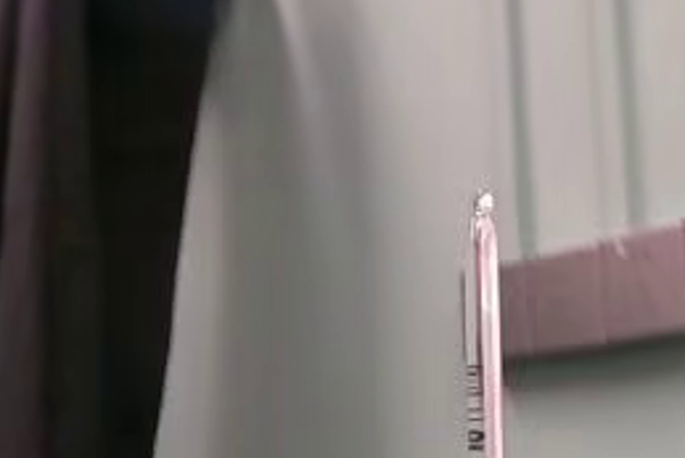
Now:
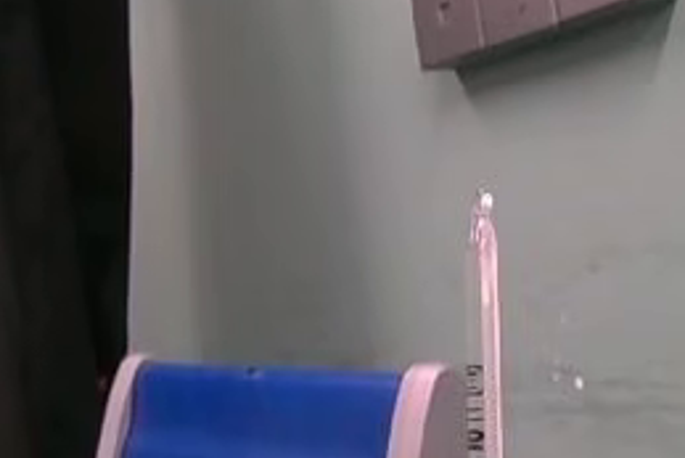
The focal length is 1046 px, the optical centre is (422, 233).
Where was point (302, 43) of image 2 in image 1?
[347, 310]
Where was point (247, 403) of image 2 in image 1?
out of view
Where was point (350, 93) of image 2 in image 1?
[389, 367]
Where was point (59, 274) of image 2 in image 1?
out of view
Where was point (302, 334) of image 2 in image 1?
out of view
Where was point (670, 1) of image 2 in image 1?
out of view
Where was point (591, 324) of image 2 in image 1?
out of view
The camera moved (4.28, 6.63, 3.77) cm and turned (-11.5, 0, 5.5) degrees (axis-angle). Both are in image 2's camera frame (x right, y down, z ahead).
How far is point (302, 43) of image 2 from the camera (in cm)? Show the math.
Match in image 1: (347, 310)
Lens distortion: small
Corrected for the turn = (347, 310) rotated by (11.5, 0, -5.5) degrees = (344, 106)
Shift in y = 106 - 43 = 63 px
Pixels from centre = 106 - 233 = -127 px
Depth = (focal length * move down - pixels from centre * move ahead) / shift = (1046 * 6.63 - (-127) * 3.77) / 63 = (6934.98 - (-478.79)) / 63 = 7413.77 / 63 = 117.7 cm
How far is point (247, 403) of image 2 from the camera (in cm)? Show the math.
Match in image 1: out of view, so can't triangulate
Estimated depth: about 54.1 cm
